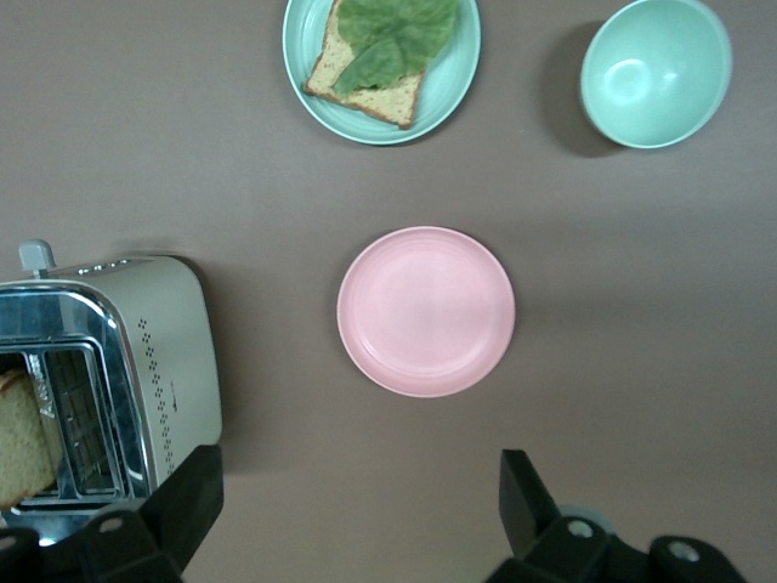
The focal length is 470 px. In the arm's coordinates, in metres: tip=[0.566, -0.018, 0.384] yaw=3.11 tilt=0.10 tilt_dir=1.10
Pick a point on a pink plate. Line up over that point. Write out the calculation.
Pink plate: pixel (424, 311)
Spot straight below the gripper: (397, 289)
Gap right in the image ~ 0.030 m
Gap up in the image ~ -0.026 m
Image right, in the arm's axes = (cos(yaw), sin(yaw)) = (cos(3.11), sin(3.11)) = (-1.000, 0.032)
Image up, in the arm's axes = (-sin(yaw), cos(yaw)) = (-0.032, -1.000)
Move = gap right * image right + gap up * image up = 0.030 * (-1.000, 0.032) + (-0.026) * (-0.032, -1.000) = (-0.029, 0.027) m
Target = tip + move = (0.566, -0.018) + (-0.029, 0.027) = (0.537, 0.009) m
Length of the move = sqrt((-0.029)**2 + 0.027**2) = 0.040 m
Lined up to begin with (within 0.02 m)? 0.040 >= 0.02, so no
